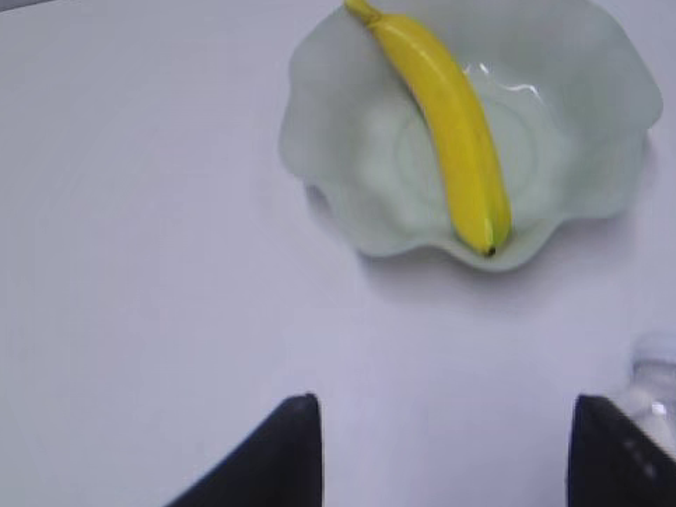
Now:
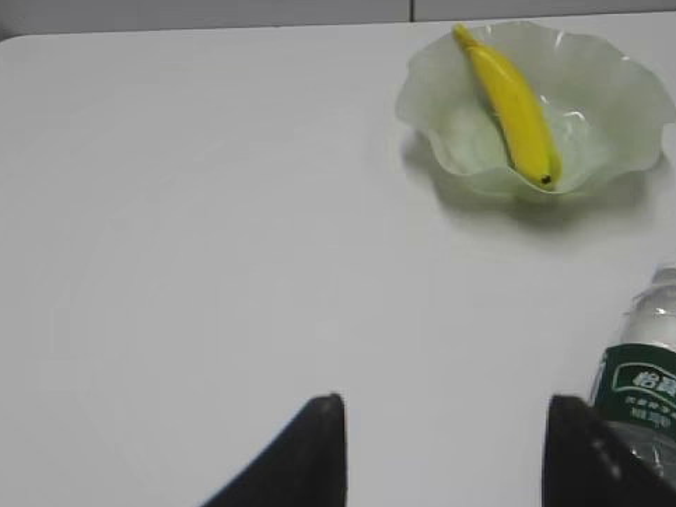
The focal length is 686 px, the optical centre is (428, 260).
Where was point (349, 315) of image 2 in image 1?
hidden
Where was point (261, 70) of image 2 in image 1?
[105, 70]
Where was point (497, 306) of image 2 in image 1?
[446, 419]
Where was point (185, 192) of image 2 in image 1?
[30, 299]
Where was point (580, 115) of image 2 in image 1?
[532, 89]
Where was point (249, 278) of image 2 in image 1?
[129, 428]
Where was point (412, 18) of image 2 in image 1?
out of view
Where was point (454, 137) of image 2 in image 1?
[370, 151]
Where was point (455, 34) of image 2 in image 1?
[349, 9]
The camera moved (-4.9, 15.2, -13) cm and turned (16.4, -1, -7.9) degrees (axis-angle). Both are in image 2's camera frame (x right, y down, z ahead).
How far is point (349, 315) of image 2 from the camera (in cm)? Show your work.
Same point in image 1: hidden, so can't triangulate
Estimated depth: about 44.0 cm
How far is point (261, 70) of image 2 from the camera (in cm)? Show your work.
Same point in image 1: (105, 70)
Lens distortion: small
With the camera's turn undone = (105, 70) rotated by (-16.4, 1, 7.9) degrees = (148, 232)
Parallax in y = 232 - 70 = 162 px
Pixels from centre = 232 - 260 = -28 px
Depth = (focal length * move down - pixels from centre * move ahead) / parallax = (686 * 15.2 - (-28) * (-13)) / 162 = (10427.2 - 364) / 162 = 10063.2 / 162 = 62.1 cm
